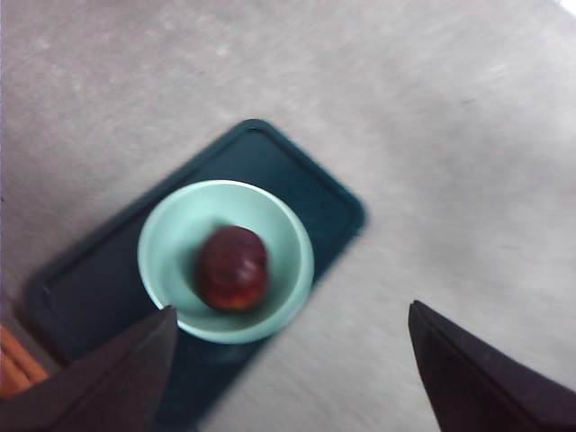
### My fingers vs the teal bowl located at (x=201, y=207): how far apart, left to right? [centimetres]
left: 7.8 centimetres

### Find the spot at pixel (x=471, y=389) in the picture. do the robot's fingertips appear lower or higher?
higher

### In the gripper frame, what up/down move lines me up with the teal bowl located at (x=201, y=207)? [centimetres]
down: 4.0 centimetres

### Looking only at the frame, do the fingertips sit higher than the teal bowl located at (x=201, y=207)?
no

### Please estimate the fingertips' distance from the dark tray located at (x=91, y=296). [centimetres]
24.9 centimetres

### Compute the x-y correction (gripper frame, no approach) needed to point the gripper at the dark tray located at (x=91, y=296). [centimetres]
left: 15.7 centimetres; down: 9.6 centimetres

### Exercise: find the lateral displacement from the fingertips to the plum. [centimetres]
left: 4.9 centimetres

